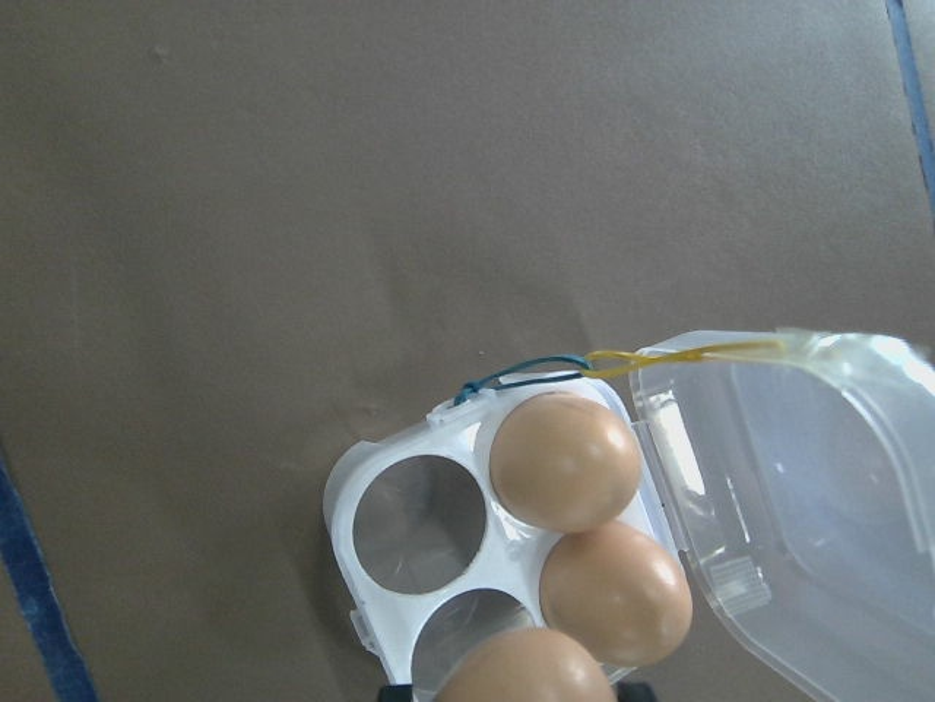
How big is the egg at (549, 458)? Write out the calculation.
Physical span ≈ 4.5 cm
Endpoints: (493, 444), (638, 481)
Span in pixels = √((638 − 493)² + (481 − 444)²) = 150 px
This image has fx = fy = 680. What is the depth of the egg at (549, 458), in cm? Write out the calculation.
Depth = focal length × physical span ÷ span in pixels = 680 × 4.5 ÷ 150 = 20.4 cm
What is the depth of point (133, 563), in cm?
20.8
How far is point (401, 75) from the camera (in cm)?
23.5
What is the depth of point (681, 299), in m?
0.277
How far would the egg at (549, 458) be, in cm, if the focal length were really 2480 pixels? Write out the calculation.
Depth = focal length × physical span ÷ span in pixels = 2480 × 4.5 ÷ 150 = 74.4 cm
